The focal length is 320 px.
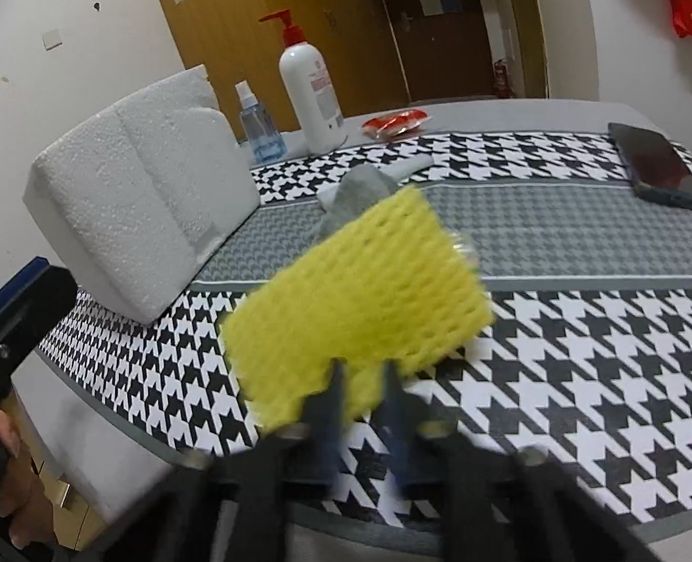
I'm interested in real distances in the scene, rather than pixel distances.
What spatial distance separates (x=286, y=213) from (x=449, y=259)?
0.205 m

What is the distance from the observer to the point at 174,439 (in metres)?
0.143

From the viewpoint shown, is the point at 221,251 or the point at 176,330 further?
the point at 221,251

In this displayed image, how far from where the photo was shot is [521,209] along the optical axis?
0.196 meters

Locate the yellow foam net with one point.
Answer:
(356, 295)

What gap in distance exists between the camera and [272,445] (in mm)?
74

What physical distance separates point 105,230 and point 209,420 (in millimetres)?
150

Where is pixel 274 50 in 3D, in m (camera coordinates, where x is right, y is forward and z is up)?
(-0.339, 1.161, 1.043)

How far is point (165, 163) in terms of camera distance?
217 millimetres

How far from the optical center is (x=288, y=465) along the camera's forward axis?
7.0cm

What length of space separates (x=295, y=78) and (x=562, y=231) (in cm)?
32.1

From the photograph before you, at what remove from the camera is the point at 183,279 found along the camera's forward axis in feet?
0.814

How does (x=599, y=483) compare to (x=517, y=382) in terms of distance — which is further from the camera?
(x=517, y=382)

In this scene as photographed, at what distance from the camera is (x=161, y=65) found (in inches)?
45.31

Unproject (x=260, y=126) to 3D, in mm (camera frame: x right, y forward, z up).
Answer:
(-125, 413, 221)

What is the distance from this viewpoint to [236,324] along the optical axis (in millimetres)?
127

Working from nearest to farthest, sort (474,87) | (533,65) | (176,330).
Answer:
(176,330) → (533,65) → (474,87)

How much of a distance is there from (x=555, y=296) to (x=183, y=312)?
24.8cm
